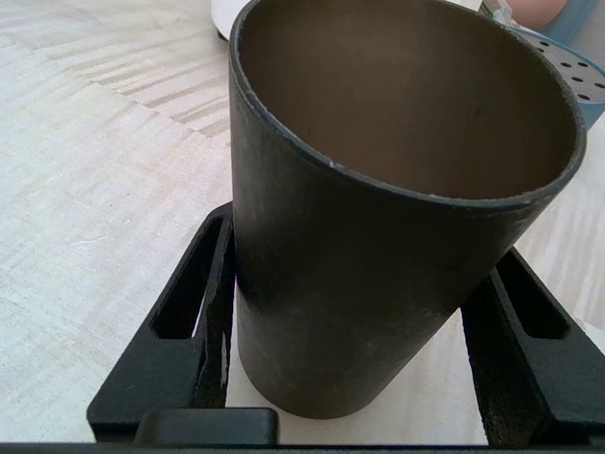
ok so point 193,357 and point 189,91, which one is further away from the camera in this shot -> Point 189,91.
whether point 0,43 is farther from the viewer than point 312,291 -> Yes.
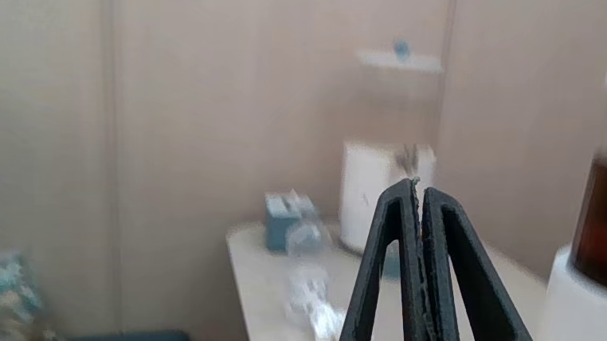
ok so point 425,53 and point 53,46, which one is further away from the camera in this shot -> Point 425,53.
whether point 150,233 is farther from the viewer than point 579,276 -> Yes.
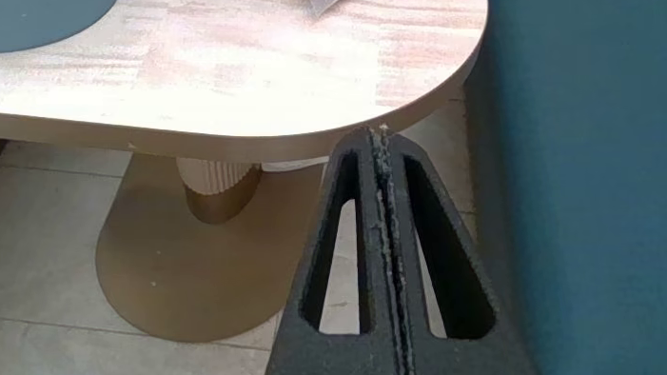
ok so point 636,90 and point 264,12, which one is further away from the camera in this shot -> Point 636,90.
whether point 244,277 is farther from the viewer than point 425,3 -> Yes.
